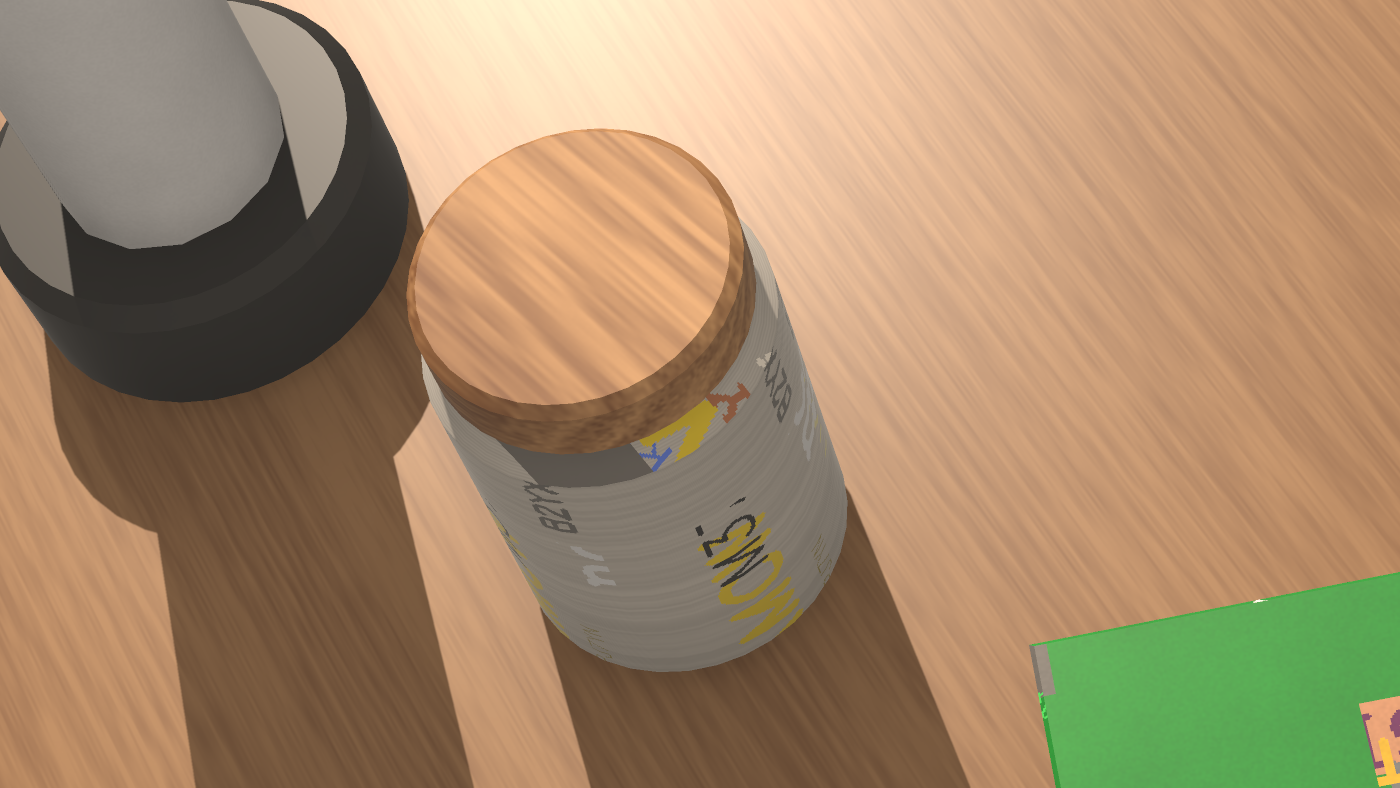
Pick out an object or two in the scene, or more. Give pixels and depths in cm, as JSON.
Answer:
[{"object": "jar", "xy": [629, 398], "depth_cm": 54.5}]

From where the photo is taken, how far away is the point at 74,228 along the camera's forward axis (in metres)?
0.666

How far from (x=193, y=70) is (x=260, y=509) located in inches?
3.64

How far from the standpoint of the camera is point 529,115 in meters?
0.701

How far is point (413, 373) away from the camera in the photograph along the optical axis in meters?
0.674

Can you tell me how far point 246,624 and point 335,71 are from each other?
11.4 cm

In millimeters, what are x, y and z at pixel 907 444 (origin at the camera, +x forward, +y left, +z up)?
(642, -40, -10)

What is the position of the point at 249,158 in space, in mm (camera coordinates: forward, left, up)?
(654, 89, 46)

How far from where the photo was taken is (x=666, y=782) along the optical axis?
61.5 cm

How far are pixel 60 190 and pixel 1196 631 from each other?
25.5 centimetres

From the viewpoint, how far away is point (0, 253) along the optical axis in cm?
67.0

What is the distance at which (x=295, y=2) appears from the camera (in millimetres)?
730

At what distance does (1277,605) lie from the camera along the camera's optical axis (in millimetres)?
517

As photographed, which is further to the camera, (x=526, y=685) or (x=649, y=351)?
(x=526, y=685)

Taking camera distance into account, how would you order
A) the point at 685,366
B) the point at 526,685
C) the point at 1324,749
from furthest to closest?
the point at 526,685
the point at 685,366
the point at 1324,749

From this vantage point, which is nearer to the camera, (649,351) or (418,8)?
(649,351)

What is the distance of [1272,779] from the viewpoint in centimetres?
50.2

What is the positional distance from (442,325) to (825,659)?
0.363 ft
